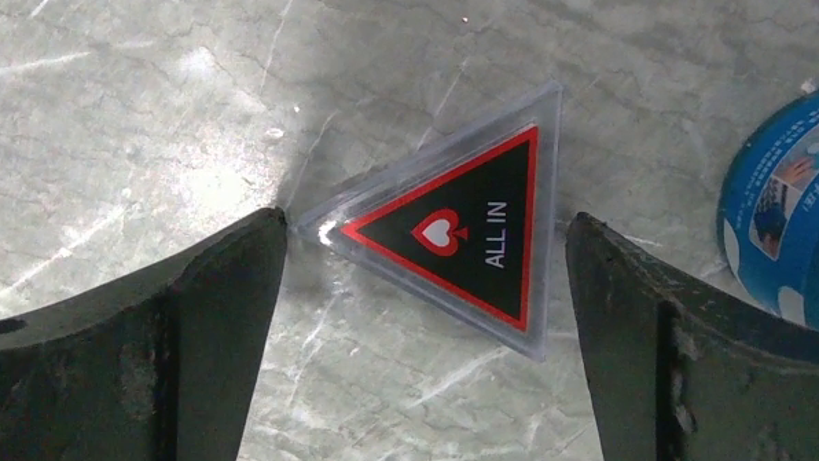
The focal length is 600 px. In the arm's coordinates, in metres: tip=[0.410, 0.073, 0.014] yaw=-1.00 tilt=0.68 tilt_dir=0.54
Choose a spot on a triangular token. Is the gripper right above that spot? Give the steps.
Triangular token: pixel (441, 222)
Going straight down, the gripper lands at: (422, 219)
Error right in the image ≈ 0.006 m
Error up in the image ≈ 0.001 m
Image right, in the arm's axes = (cos(yaw), sin(yaw)) = (cos(-1.00), sin(-1.00)) = (0.540, -0.841)
Image up, in the arm's axes = (-sin(yaw), cos(yaw)) = (0.841, 0.540)
Move = error right · image right + error up · image up = 0.006 · (0.540, -0.841) + 0.001 · (0.841, 0.540) = (0.004, -0.005) m
New position = tip + move = (0.410, 0.073) + (0.004, -0.005) = (0.414, 0.068) m
Distance to move = √(0.004² + (-0.005)²) = 0.006 m
Lined up (within 0.02 m)? 0.006 < 0.02, so yes
